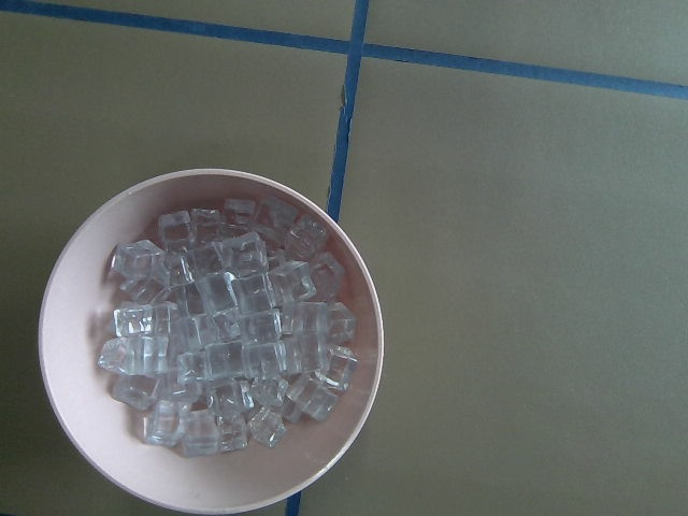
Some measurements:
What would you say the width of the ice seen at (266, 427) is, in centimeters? 2.5 centimeters
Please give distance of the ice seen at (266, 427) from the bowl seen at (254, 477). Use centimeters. 3.5 centimeters
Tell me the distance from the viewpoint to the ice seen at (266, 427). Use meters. 0.348 meters
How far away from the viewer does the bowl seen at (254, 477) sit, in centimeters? 32.4 centimeters
